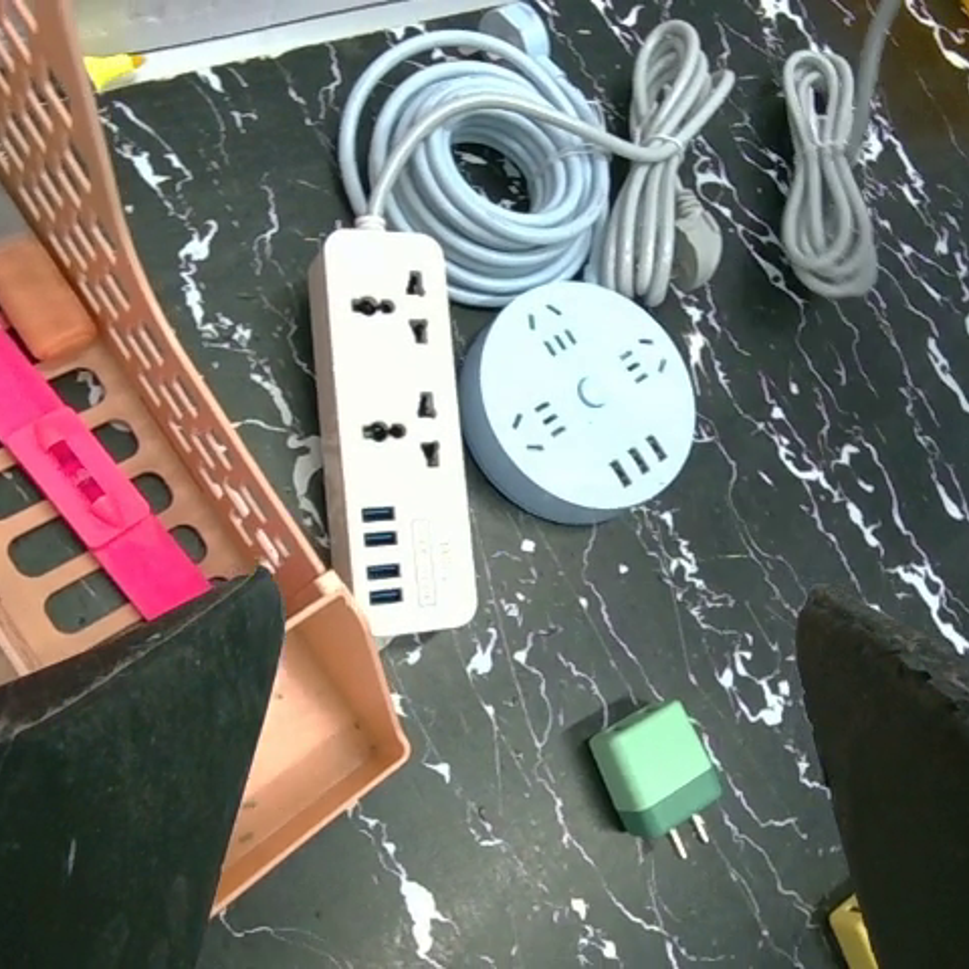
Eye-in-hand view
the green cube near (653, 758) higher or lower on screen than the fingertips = lower
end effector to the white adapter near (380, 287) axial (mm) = 198
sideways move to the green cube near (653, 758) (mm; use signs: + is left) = -47
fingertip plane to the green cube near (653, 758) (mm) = 66
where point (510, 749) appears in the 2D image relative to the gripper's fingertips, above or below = below
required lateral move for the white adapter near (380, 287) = left
